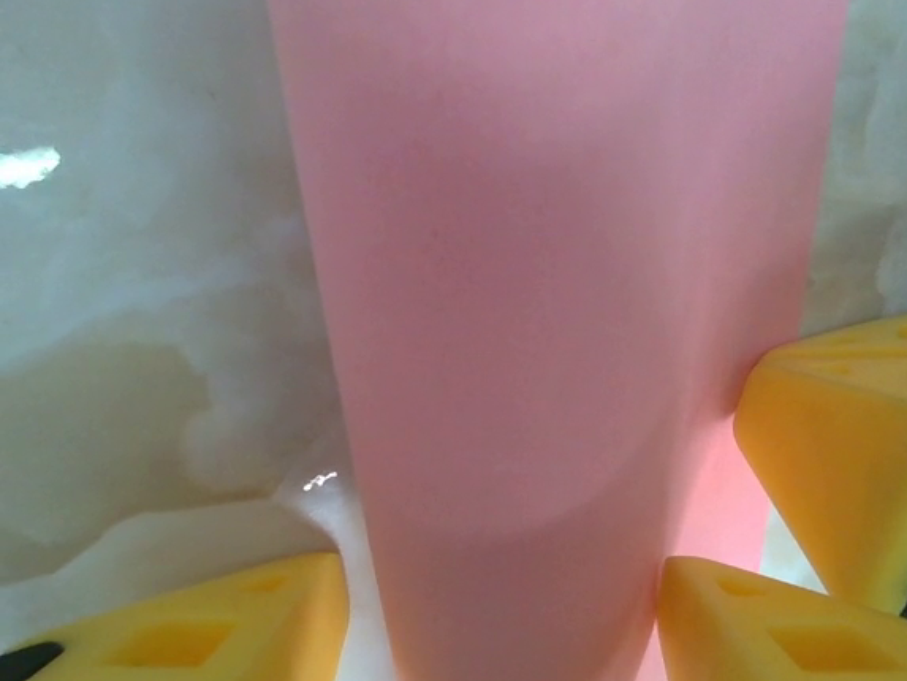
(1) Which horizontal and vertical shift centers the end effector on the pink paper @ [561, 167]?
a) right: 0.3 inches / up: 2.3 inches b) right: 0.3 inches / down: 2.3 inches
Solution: a
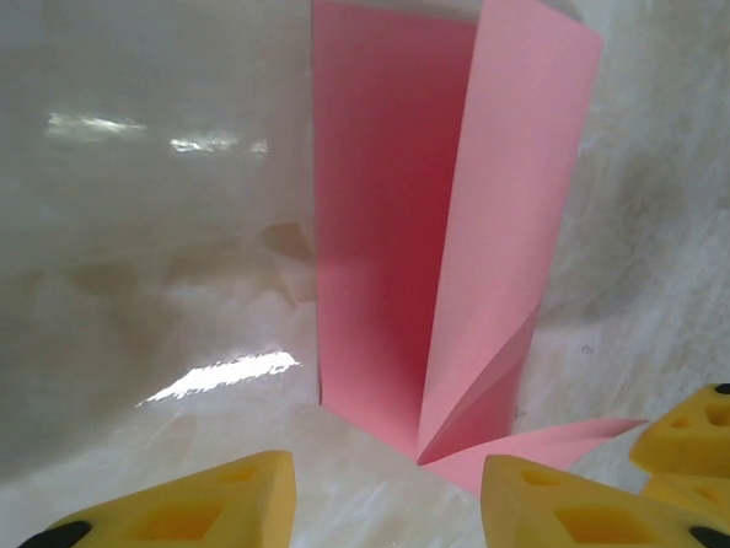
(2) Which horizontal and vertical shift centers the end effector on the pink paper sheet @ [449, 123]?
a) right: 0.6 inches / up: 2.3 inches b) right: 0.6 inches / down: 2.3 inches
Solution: a
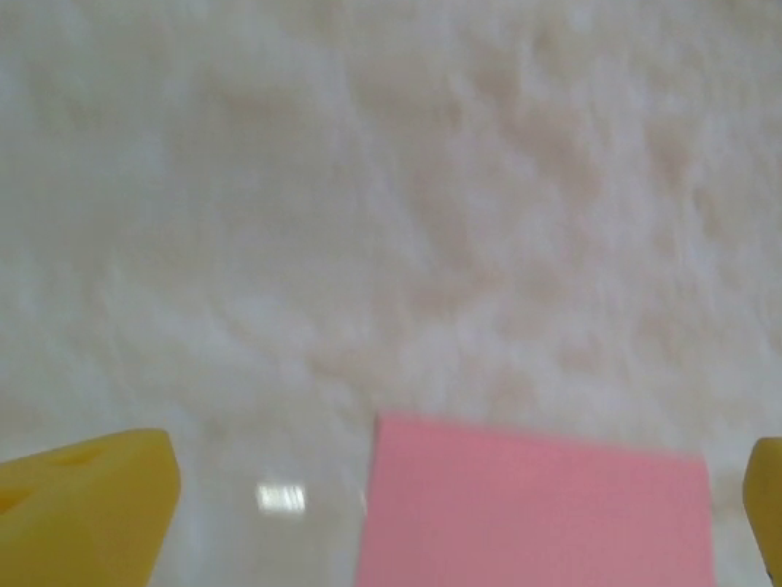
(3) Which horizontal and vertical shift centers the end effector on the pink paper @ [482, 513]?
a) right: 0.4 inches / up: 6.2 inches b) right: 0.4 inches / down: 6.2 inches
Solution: b
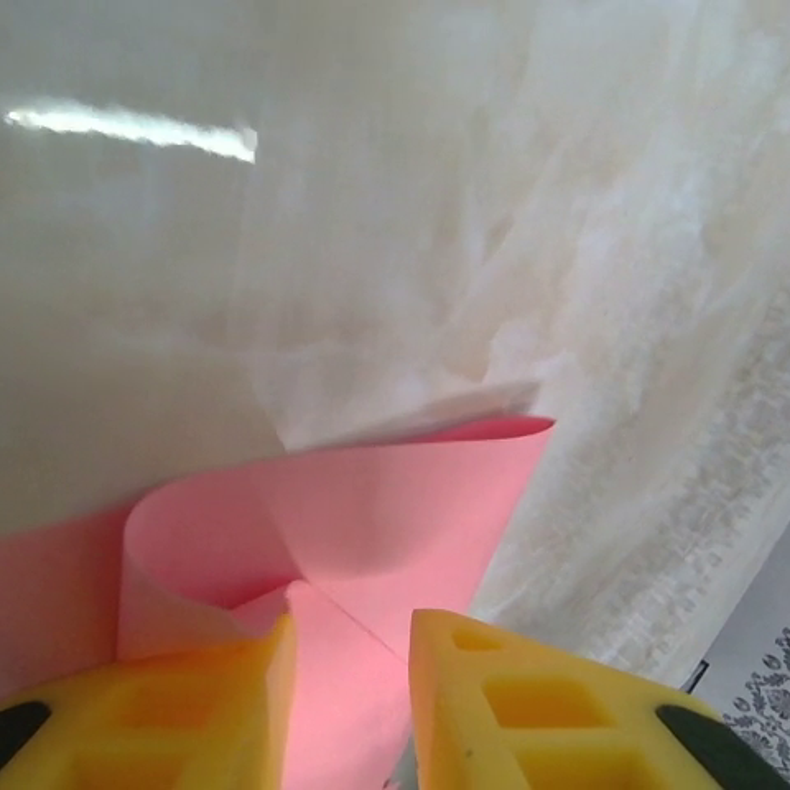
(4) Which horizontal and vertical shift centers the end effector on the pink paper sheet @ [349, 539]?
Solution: Left: 0.0 inches / up: 0.6 inches.
